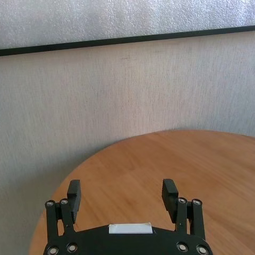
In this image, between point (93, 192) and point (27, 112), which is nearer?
point (93, 192)

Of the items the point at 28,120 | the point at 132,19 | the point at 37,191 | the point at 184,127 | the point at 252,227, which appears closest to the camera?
the point at 252,227

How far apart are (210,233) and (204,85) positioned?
380 mm

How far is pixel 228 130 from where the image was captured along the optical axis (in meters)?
0.676

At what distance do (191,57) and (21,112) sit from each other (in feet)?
1.368

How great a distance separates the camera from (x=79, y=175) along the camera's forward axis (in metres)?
0.427

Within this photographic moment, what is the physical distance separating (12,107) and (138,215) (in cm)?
33.2

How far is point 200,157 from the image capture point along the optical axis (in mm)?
475

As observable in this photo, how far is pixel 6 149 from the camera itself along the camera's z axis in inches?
18.04

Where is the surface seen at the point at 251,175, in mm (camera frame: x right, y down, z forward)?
(236, 93, 419)

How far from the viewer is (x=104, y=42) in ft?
1.353

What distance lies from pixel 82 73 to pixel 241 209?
0.386 m

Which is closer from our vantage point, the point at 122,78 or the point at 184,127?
the point at 122,78

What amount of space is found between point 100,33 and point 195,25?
0.212 metres

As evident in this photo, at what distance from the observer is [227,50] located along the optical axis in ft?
1.788

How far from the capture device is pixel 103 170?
17.34 inches

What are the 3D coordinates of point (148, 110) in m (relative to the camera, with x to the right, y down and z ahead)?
(0.053, -0.043, 0.545)

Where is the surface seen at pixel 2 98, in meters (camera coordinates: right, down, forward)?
(-0.259, -0.060, 0.409)

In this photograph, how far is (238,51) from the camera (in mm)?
558

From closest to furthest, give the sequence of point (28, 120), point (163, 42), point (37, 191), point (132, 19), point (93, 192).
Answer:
point (93, 192) → point (132, 19) → point (28, 120) → point (163, 42) → point (37, 191)

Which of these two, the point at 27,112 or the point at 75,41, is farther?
the point at 27,112

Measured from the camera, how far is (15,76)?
1.311 ft

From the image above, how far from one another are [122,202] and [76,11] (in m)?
0.355
